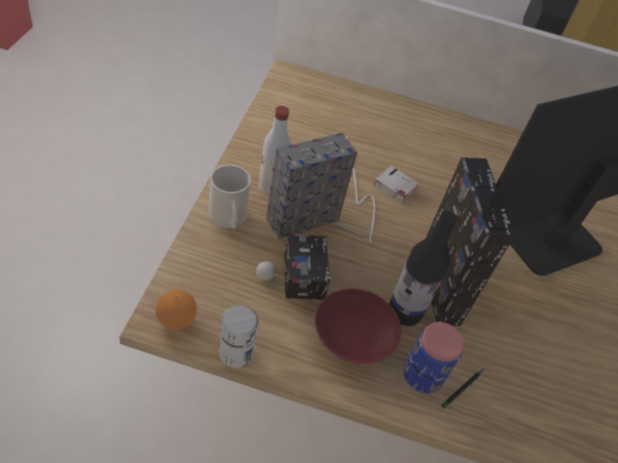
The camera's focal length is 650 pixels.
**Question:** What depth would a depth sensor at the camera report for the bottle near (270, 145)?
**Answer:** 1.43 m

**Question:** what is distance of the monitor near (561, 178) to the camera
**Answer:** 1.35 m

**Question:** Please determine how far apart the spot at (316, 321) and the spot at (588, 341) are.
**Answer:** 0.60 m

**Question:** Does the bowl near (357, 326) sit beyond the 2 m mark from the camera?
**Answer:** no

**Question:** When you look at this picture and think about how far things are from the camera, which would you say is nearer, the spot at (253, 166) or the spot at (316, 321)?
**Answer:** the spot at (316, 321)

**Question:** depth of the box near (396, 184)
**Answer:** 1.59 m

